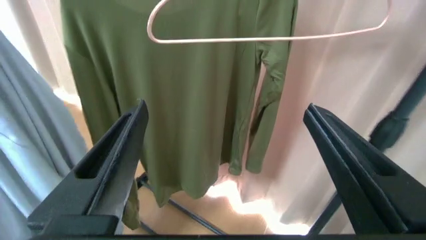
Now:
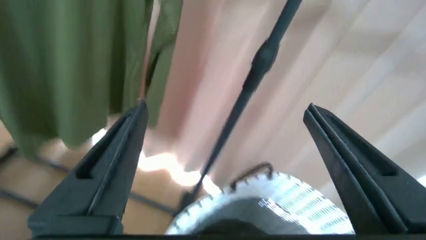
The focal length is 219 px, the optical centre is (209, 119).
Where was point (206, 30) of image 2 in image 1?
[307, 85]
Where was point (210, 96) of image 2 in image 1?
[310, 147]
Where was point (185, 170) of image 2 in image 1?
[282, 219]
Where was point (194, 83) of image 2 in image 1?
[293, 134]
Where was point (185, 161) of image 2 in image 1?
[282, 209]
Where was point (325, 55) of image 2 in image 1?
out of view
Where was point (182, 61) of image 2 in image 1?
[281, 114]
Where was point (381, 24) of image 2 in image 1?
out of view
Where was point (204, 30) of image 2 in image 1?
[305, 85]
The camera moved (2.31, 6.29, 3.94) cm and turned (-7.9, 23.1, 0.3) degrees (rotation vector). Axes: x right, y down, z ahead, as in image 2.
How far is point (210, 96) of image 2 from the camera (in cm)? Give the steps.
In image 1: (310, 147)
Lens distortion: small
With the camera's turn undone = (310, 147) rotated by (7.9, -23.1, -0.3) degrees = (215, 115)
Shift in y = 115 - 96 = 19 px
Pixels from centre = 115 - 119 = -4 px
Depth = (focal length * move down - pixels from centre * move ahead) / shift = (219 * 6.29 - (-4) * 3.94) / 19 = (1377.51 - (-15.76)) / 19 = 1393.27 / 19 = 73.3 cm
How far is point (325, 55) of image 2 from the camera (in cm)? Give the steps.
In image 1: out of view, so can't triangulate
Estimated depth ~ 59.0 cm
